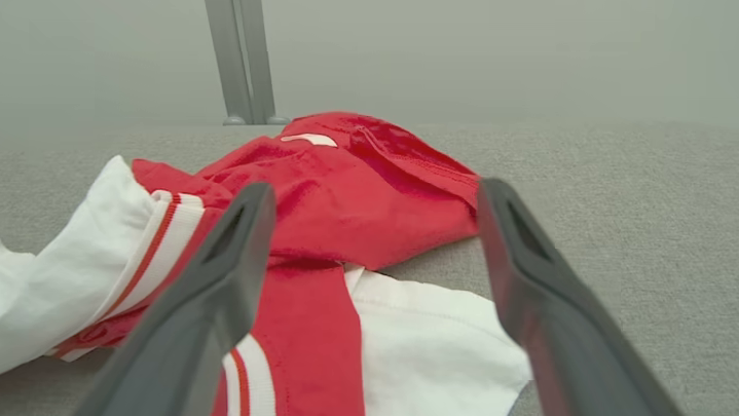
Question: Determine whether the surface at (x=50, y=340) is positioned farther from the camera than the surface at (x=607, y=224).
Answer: nope

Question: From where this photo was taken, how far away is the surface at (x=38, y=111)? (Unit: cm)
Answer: 77.7 cm

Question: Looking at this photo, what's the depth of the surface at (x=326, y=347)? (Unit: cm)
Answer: 21.9 cm

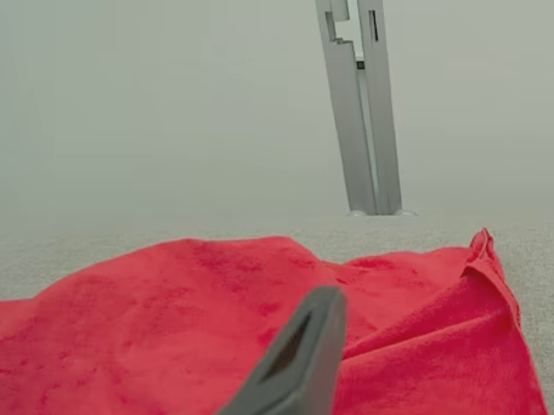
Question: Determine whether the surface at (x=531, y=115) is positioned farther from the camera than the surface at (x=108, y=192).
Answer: nope

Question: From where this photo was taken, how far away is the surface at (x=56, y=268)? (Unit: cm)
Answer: 51.4 cm

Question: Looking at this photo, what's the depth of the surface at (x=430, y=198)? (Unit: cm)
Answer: 79.5 cm

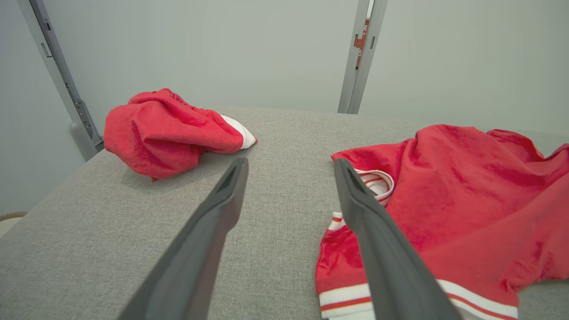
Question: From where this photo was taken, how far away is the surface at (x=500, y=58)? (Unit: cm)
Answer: 65.5 cm

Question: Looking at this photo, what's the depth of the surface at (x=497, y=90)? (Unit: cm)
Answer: 71.0 cm

